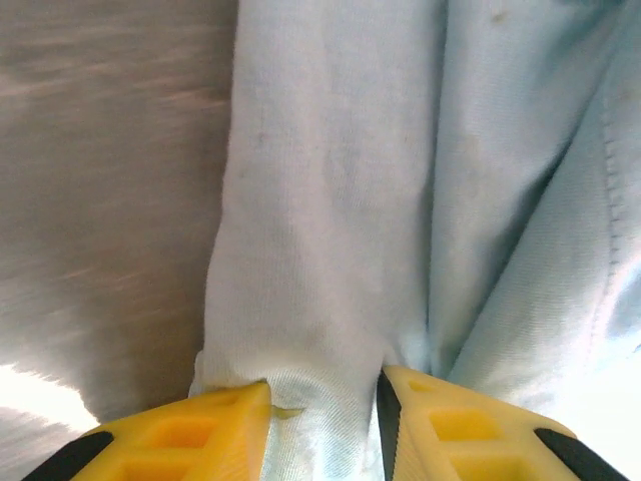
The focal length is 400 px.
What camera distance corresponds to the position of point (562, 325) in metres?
0.091

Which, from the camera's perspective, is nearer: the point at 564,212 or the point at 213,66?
the point at 213,66

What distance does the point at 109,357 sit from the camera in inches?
2.86

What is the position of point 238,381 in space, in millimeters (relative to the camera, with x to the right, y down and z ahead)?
(-15, 28, 79)

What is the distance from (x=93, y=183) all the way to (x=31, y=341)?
0.030 metres

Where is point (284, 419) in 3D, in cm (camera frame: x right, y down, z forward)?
(-0.7, 3.8, 8.5)

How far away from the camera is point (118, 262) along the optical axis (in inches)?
2.62

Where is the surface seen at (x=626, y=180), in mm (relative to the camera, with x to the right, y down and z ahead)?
(64, -12, 80)

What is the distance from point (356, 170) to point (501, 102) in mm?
34

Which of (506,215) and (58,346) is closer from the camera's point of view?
(58,346)

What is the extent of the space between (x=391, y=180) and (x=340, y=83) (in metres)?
0.022

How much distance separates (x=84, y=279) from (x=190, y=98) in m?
0.035

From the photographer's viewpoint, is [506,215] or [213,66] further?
[506,215]

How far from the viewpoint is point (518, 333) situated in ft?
0.302

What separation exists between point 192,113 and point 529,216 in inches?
2.99

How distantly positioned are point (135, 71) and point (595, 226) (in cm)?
9.2

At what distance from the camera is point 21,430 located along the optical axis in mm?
71

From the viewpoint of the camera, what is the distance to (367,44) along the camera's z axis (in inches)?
2.79

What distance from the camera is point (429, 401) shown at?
71 millimetres

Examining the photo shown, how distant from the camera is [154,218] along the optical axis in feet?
0.217

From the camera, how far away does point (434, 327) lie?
9.7 cm
